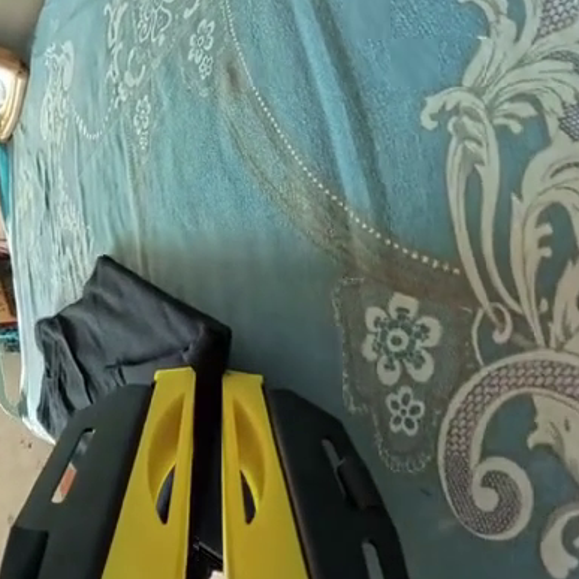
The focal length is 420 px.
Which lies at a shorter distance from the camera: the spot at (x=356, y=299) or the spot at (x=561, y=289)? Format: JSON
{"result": "spot at (x=561, y=289)"}

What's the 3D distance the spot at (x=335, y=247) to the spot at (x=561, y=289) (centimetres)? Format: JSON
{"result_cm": 12.1}

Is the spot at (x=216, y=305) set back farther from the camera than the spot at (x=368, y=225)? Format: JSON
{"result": true}

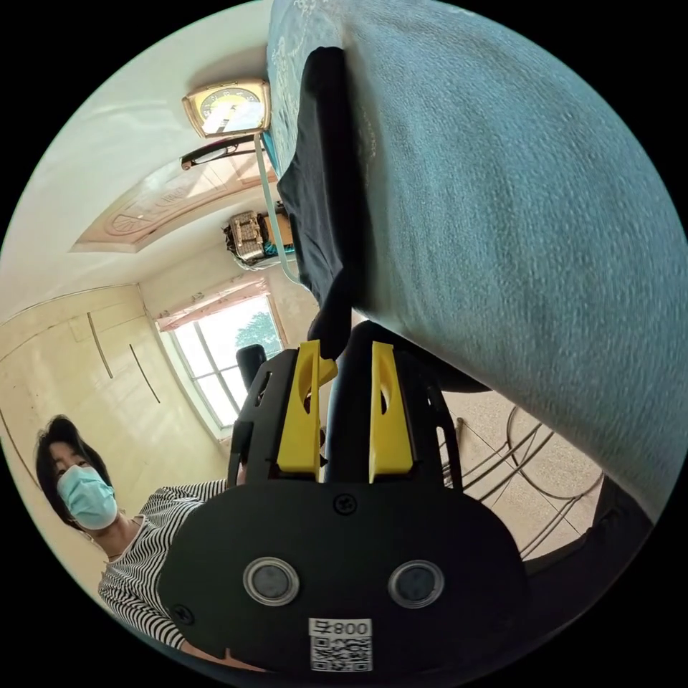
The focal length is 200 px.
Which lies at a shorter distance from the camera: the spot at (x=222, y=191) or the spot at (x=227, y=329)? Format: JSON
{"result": "spot at (x=222, y=191)"}

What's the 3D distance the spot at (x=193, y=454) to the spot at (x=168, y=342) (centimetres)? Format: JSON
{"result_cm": 238.8}

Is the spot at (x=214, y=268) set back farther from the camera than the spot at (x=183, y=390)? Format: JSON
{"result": false}

